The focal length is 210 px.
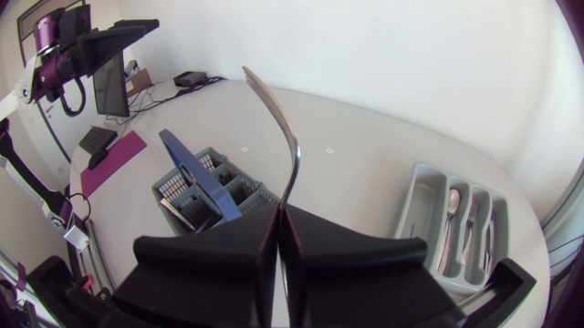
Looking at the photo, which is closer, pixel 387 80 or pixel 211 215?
pixel 211 215

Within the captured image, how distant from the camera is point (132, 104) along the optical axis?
3.608 feet

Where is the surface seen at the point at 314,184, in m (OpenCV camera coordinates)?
(0.068, 0.069, 0.457)

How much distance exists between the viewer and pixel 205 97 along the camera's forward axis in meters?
0.916

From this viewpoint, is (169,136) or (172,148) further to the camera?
(169,136)

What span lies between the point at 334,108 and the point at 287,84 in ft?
0.856

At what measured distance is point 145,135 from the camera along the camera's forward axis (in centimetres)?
73.3

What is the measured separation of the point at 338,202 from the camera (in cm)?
41.1

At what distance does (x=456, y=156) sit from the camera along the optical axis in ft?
1.485

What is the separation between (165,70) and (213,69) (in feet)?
2.568

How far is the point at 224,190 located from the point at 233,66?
0.951 meters

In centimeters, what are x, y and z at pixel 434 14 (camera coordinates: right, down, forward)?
(41.1, -38.0, 35.1)

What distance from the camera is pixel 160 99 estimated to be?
1026 mm

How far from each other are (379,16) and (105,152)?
1.143 metres

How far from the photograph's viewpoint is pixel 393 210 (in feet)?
1.225

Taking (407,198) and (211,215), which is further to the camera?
(211,215)

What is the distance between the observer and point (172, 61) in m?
1.357
